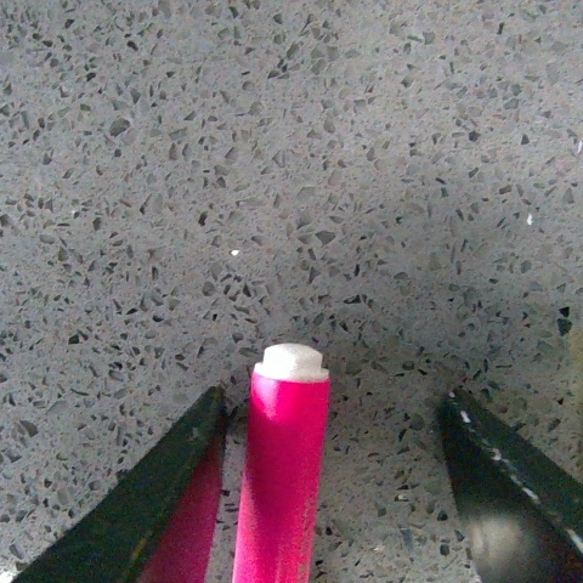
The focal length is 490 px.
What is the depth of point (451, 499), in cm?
9.9
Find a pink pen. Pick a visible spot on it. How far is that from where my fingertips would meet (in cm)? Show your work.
Where the fingertips would meet: at (324, 406), depth ≈ 10.0 cm
Pink pen: at (289, 388), depth ≈ 9.0 cm
Forward = object depth − fingertip depth = 9.0 − 10.0 = -1.0 cm
Right of the fingertips ≈ -0.7 cm
Down from the fingertips ≈ -0.6 cm
Total distance = √(forward² + right² + down²) = √((-1.0)² + (-0.7)² + (-0.6)²) = 1.4 cm
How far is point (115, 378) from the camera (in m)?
0.105
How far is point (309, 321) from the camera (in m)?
0.102
